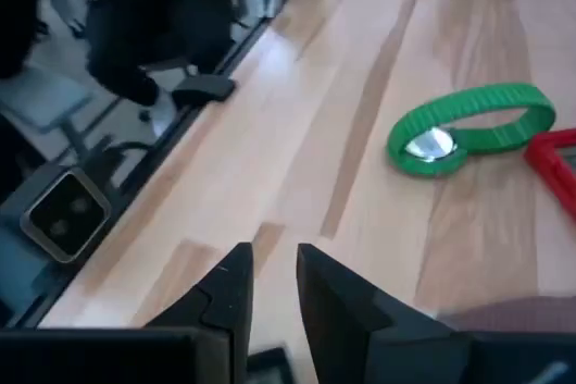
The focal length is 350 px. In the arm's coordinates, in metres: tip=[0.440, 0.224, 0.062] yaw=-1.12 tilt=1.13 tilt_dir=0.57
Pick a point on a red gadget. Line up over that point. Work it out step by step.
Red gadget: at (559, 148)
Going straight down, the gripper lands at: (302, 343)
Offset right in the image ≈ 0.144 m
Offset up in the image ≈ 0.082 m
Image right, in the arm's axes = (cos(yaw), sin(yaw)) = (cos(-1.12), sin(-1.12)) = (0.436, -0.900)
Image up, in the arm's axes = (-sin(yaw), cos(yaw)) = (0.900, 0.436)
Move = offset right × image right + offset up × image up = 0.144 × (0.436, -0.900) + 0.082 × (0.900, 0.436) = (0.137, -0.094) m
Target = tip + move = (0.440, 0.224) + (0.137, -0.094) = (0.577, 0.130) m
Length of the move = √(0.137² + (-0.094)²) = 0.166 m
Lined up to begin with (within 0.02 m)? 0.166 ≥ 0.02, so no
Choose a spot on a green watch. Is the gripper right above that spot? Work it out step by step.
Green watch: at (428, 148)
Going straight down, the gripper lands at: (302, 343)
Offset right in the image ≈ 0.085 m
Offset up in the image ≈ 0.099 m
Image right, in the arm's axes = (cos(yaw), sin(yaw)) = (cos(-1.12), sin(-1.12)) = (0.436, -0.900)
Image up, in the arm's axes = (-sin(yaw), cos(yaw)) = (0.900, 0.436)
Move = offset right × image right + offset up × image up = 0.085 × (0.436, -0.900) + 0.099 × (0.900, 0.436) = (0.126, -0.033) m
Target = tip + move = (0.440, 0.224) + (0.126, -0.033) = (0.566, 0.191) m
Length of the move = √(0.126² + (-0.033)²) = 0.130 m
Lined up (within 0.02 m)? 0.130 ≥ 0.02, so no
